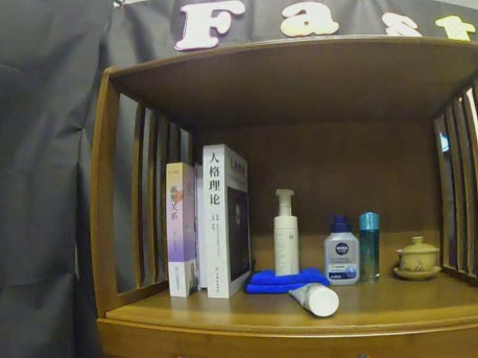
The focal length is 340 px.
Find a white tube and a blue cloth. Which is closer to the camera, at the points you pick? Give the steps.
White tube: pixel (317, 300), depth: about 38.5 cm
Blue cloth: pixel (266, 284), depth: about 53.9 cm
Depths: 38.5 < 53.9
Answer: white tube
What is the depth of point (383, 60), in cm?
41.1
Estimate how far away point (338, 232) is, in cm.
58.2
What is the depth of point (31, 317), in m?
0.723
